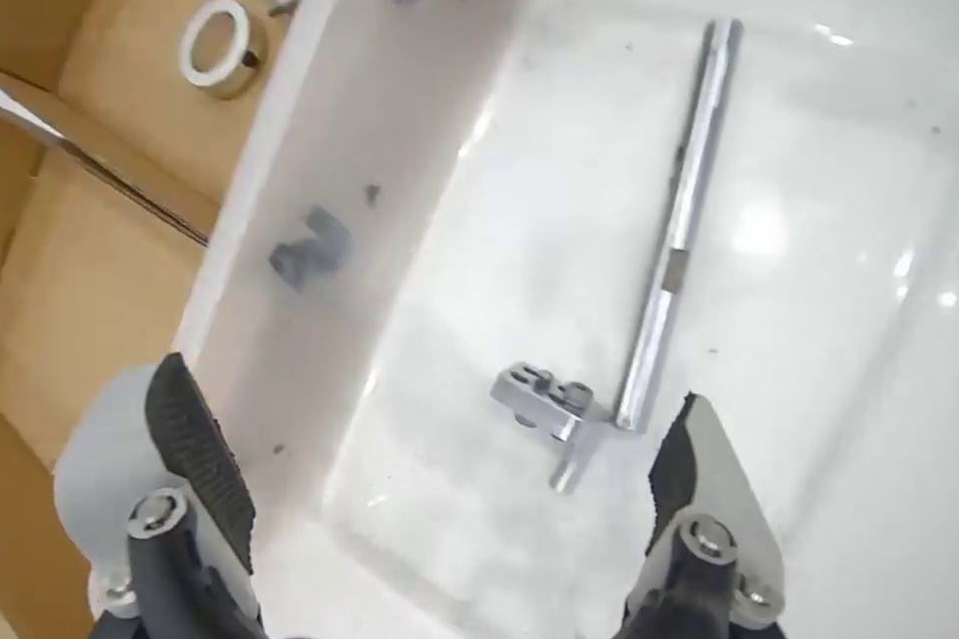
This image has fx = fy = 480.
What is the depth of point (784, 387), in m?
0.162
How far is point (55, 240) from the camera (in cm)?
32.5
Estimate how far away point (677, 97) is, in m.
0.178
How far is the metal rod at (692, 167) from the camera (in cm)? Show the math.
Actual span ≈ 16.0 cm
Edges: (630, 430), (727, 19)
Span in the image = √((727 − 630)² + (430 − 19)²) = 422 px
Depth = focal length × actual span ÷ span in the image = 480 × 16.0 ÷ 422 = 18.2 cm
